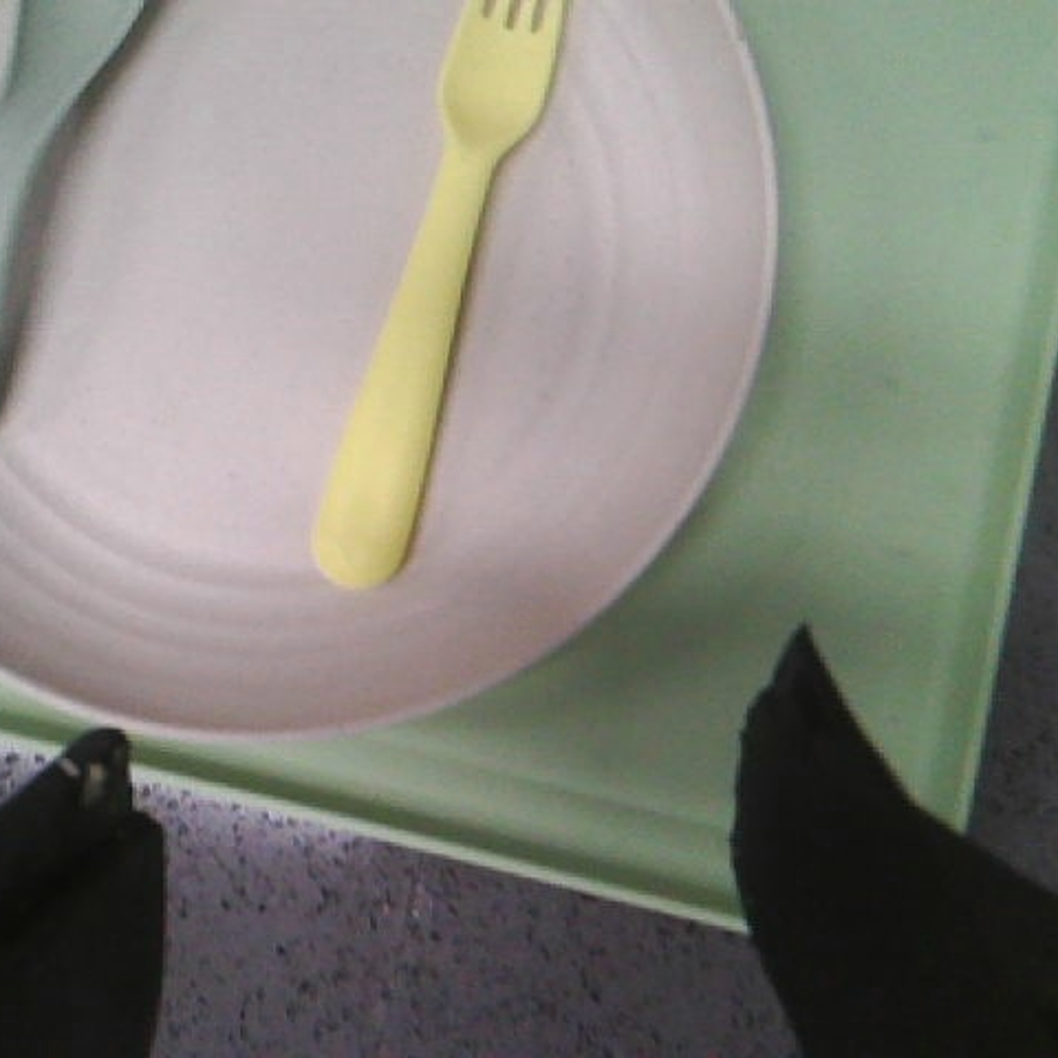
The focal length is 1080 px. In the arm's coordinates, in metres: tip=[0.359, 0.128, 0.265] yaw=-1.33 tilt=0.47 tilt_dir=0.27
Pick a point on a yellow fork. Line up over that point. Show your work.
Yellow fork: at (501, 60)
Spot straight below the gripper: (450, 715)
Gap right in the image ≈ 0.015 m
Gap up in the image ≈ 0.155 m
Image right, in the arm's axes = (cos(yaw), sin(yaw)) = (cos(-1.33), sin(-1.33)) = (0.238, -0.971)
Image up, in the arm's axes = (-sin(yaw), cos(yaw)) = (0.971, 0.238)
Move = gap right * image right + gap up * image up = 0.015 * (0.238, -0.971) + 0.155 * (0.971, 0.238) = (0.154, 0.022) m
Goal = tip + move = (0.359, 0.128) + (0.154, 0.022) = (0.513, 0.150) m
Length of the move = sqrt(0.154^2 + 0.022^2) = 0.156 m
Lined up before moving (within 0.02 m)? 0.156 >= 0.02, so no
